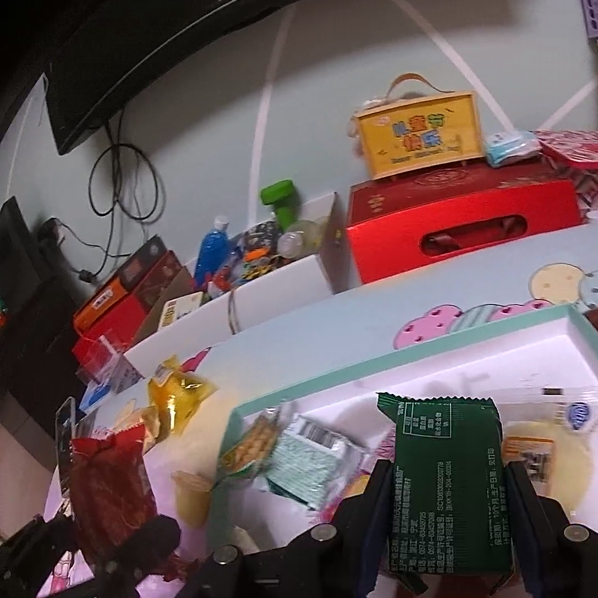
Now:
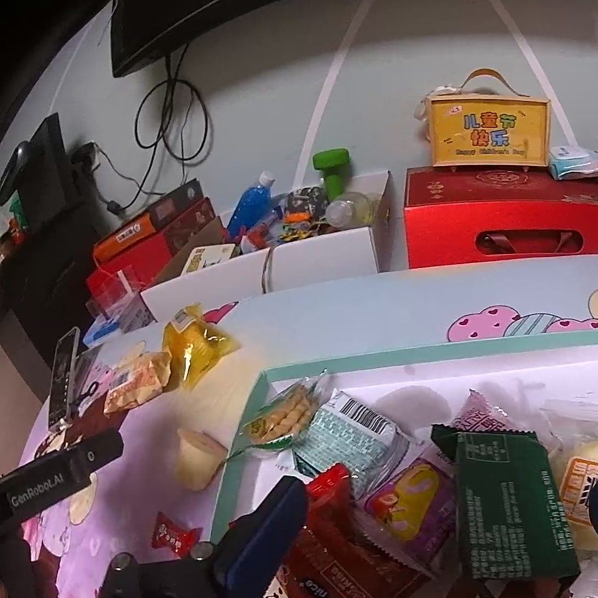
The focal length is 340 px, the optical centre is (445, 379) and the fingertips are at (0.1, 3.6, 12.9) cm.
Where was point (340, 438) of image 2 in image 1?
[299, 457]
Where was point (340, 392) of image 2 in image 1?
[299, 416]
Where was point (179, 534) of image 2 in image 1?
[185, 566]
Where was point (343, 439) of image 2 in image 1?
[302, 458]
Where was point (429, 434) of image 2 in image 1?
[381, 442]
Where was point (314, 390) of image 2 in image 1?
[278, 419]
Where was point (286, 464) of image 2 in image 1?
[263, 487]
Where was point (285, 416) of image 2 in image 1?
[250, 446]
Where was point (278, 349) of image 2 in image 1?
[249, 386]
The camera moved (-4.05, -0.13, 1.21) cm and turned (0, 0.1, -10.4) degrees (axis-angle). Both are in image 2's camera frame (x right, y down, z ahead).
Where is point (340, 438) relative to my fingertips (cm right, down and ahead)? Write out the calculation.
Match in image 1: (299, 457)
Lens distortion: too large to triangulate
Depth by eye: about 18.9 cm
Right of the camera: about -6.1 cm
Down from the camera: about 3.4 cm
From the fingertips = (right, down, depth) - fingertips = (-6.1, 3.4, 18.9) - (0.1, 3.6, 12.9) = (-6.2, -0.2, 6.0) cm
Between the fingers? no
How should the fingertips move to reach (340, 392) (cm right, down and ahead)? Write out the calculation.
Match in image 1: (299, 416)
Lens distortion: too large to triangulate
Depth by eye: about 21.2 cm
Right of the camera: about -6.7 cm
Down from the camera: about 0.8 cm
From the fingertips = (right, down, depth) - fingertips = (-6.7, 0.8, 21.2) - (0.1, 3.6, 12.9) = (-6.8, -2.8, 8.3) cm
Between the fingers? no
